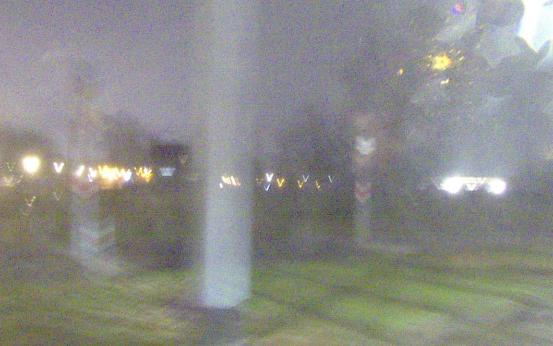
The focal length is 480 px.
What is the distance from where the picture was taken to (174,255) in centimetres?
1010

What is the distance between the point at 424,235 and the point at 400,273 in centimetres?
709

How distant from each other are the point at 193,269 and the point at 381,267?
365 centimetres

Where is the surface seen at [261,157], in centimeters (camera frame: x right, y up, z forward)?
(-165, 158, 4994)

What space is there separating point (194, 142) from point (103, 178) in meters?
42.8

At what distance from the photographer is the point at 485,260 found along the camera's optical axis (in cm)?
1060

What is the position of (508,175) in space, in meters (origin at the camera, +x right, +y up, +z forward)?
(35.88, -0.40, 76.81)

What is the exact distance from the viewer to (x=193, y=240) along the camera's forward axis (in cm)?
1276

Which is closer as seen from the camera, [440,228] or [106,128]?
[106,128]

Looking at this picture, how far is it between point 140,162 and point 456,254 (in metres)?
46.2

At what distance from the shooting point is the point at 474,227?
18023mm

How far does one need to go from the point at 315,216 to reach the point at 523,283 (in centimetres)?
1208

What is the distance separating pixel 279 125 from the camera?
153 feet

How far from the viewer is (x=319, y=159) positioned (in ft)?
159

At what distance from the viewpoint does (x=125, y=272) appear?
24.5 feet

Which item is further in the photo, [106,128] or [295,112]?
[295,112]

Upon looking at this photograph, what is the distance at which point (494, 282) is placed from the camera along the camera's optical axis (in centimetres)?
795

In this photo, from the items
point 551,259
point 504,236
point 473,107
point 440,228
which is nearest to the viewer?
point 551,259

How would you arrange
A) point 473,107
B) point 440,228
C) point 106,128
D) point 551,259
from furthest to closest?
point 473,107 > point 440,228 > point 551,259 > point 106,128

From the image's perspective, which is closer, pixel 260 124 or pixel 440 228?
pixel 440 228

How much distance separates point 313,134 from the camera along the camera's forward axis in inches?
1942

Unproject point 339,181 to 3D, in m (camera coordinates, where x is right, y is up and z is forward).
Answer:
(6.62, -0.94, 51.35)

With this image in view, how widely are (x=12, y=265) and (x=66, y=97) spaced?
3.23 m
